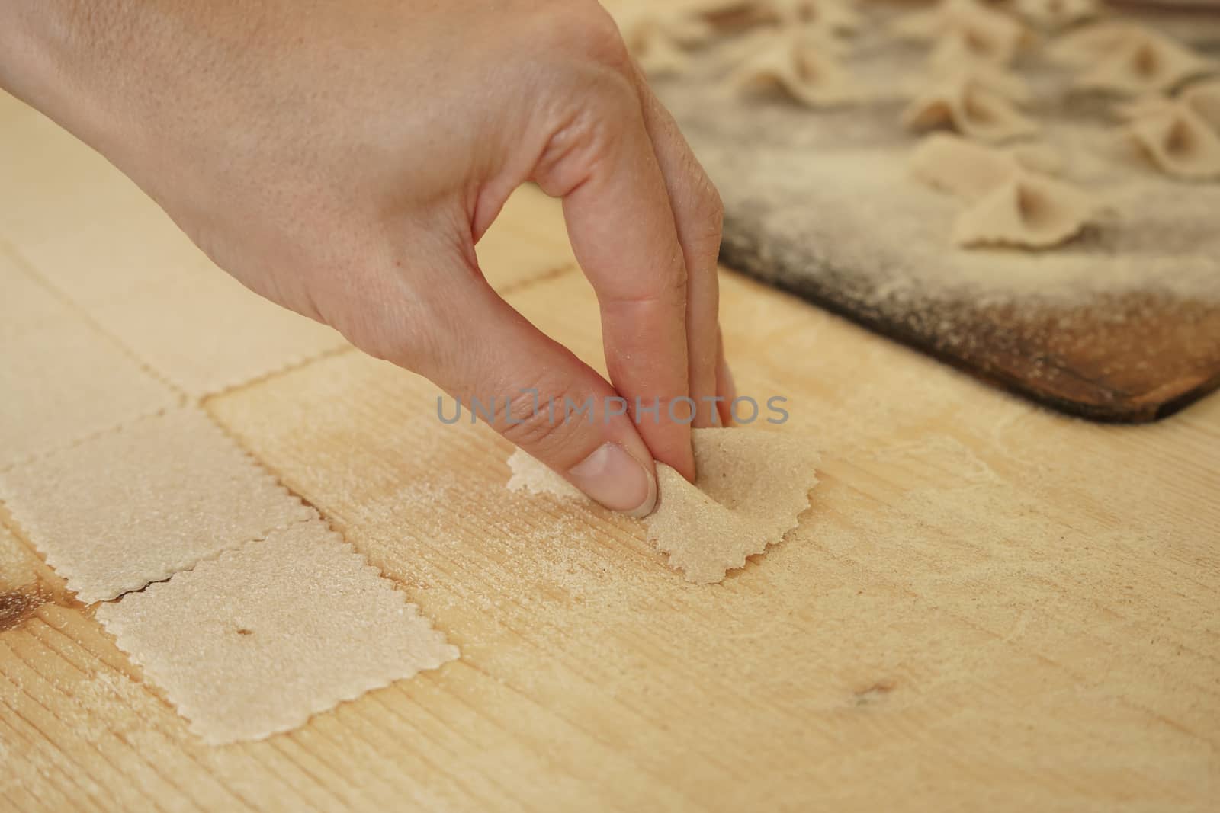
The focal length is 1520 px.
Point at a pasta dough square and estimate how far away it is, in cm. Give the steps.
Location: (274, 634)
Edges: (120, 646), (427, 622)
Size in the image = sqrt((427 - 120)**2 + (646 - 622)**2) = 308 px
Real size ~ 4.9 cm
Distance from the camera = focal length * real size / size in the image = 1520 * 4.9 / 308 = 24.2 cm
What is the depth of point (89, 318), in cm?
34.4
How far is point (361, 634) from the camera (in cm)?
24.0
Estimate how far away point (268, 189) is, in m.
0.233
